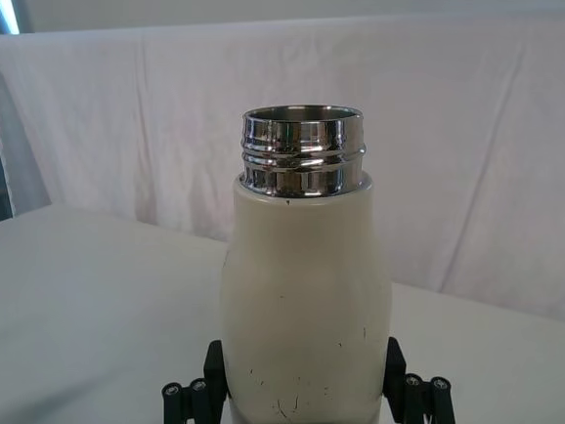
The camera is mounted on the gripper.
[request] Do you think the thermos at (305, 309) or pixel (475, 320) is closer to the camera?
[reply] the thermos at (305, 309)
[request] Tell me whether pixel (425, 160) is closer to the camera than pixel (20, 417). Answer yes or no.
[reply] no
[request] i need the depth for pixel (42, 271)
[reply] 52.0 cm
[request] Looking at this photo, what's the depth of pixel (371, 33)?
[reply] 46.2 cm
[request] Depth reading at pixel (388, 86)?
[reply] 46.8 cm
